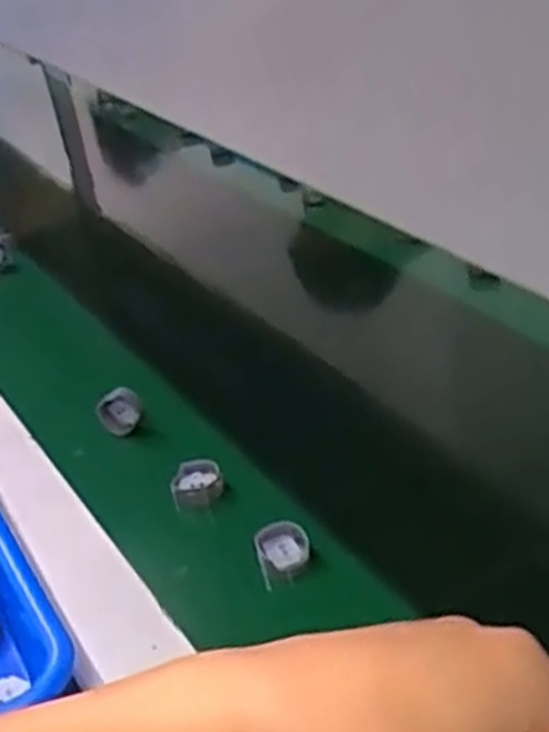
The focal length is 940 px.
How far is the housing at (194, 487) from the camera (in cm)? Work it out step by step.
Edges: (170, 485), (225, 484)
Real size ≈ 3.2 cm
Apparent size = √((225 - 170)² + (485 - 484)²) = 55 px
Distance = focal length × real size / apparent size = 940 × 3.2 / 55 = 54.7 cm
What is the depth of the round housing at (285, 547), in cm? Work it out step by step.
Edges: (255, 547), (310, 547)
Real size ≈ 2.8 cm
Apparent size = 310 - 255 = 55 px
Distance = focal length × real size / apparent size = 940 × 2.8 / 55 = 47.9 cm
